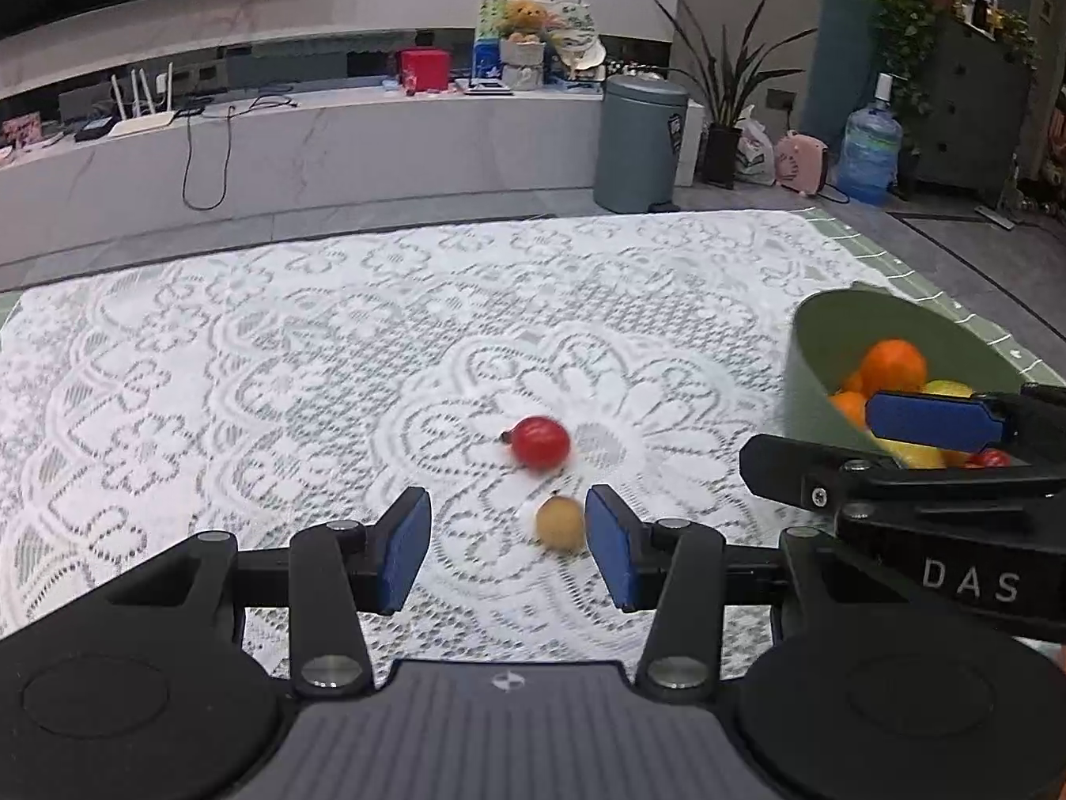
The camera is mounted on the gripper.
Prompt: To put the green bowl located at (835, 328) at the image centre by sliding the object itself, should it move right or left?
Response: Left.

Prompt: If the robot turned its wrist camera as little as possible so that the green bowl located at (835, 328) just slipped out of view, would it turn right or left?
Response: Left.

